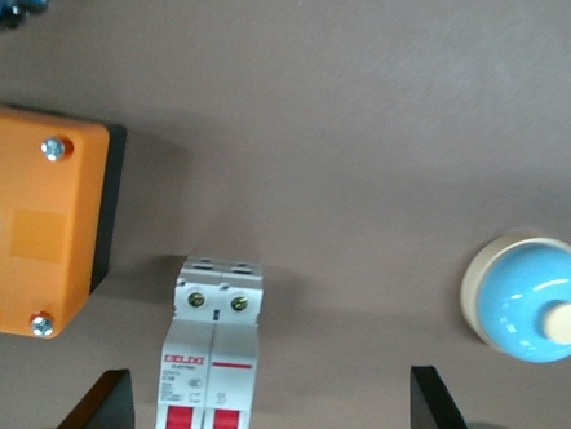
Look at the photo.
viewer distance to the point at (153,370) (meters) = 0.26
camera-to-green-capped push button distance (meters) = no green-capped push button in view
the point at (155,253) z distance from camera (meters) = 0.24
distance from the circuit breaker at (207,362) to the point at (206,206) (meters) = 0.08
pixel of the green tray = green tray not visible
